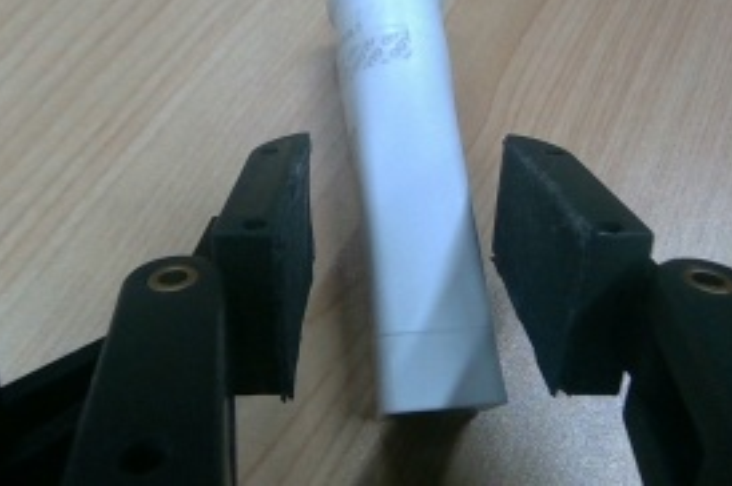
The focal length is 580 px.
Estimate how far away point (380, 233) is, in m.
0.091
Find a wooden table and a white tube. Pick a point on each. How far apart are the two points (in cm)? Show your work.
Wooden table: at (722, 46), depth ~ 14.6 cm
White tube: at (410, 177), depth ~ 9.3 cm
Difference across the image ~ 9.1 cm
Depth difference = 14.6 - 9.3 = 5.3 cm
Distance = sqrt(difference across the image**2 + depth difference**2) = sqrt(9.1**2 + 5.3**2) = 10.5 cm
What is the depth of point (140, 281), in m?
0.071
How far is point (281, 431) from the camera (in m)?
0.104
